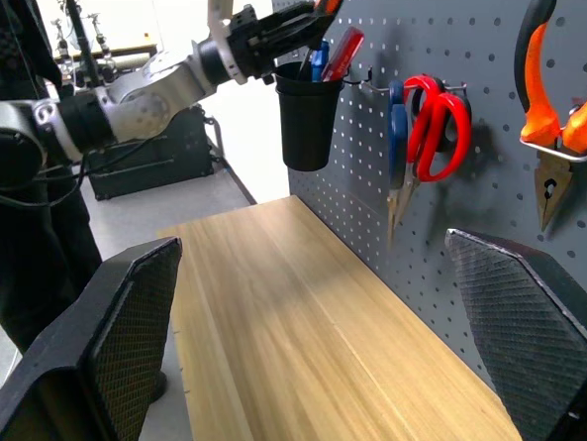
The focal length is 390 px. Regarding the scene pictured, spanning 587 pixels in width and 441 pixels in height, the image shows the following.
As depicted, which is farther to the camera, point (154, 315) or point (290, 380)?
point (290, 380)

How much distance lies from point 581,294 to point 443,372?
0.390 metres

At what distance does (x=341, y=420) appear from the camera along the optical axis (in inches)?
14.78

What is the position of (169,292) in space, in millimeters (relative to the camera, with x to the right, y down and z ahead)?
(-30, 17, 93)

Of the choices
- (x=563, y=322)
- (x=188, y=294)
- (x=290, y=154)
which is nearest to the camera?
(x=563, y=322)

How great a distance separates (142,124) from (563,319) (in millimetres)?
388

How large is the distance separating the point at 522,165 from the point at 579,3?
104 mm

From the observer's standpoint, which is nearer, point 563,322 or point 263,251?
point 563,322

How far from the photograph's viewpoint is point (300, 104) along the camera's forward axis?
43.0cm

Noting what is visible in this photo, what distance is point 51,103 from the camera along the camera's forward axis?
360mm

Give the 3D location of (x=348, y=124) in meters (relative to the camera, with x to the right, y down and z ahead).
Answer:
(0.073, -0.126, 0.515)

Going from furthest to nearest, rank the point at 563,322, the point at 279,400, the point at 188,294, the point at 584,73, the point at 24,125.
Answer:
the point at 188,294 > the point at 279,400 > the point at 24,125 > the point at 584,73 > the point at 563,322

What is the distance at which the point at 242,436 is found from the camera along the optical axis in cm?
37.2

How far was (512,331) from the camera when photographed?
0.077 meters

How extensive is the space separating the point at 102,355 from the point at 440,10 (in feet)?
1.196

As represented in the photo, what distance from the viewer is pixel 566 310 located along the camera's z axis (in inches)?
2.54

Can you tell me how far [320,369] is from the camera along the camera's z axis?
431 mm

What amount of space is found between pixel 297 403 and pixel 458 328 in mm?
186

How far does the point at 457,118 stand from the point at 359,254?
12.40 inches

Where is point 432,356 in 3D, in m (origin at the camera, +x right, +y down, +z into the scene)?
(0.152, 0.149, 0.431)

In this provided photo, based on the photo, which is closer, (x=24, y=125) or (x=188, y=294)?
(x=24, y=125)

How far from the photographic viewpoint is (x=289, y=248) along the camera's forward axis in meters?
0.643

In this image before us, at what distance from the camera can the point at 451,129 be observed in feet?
1.112
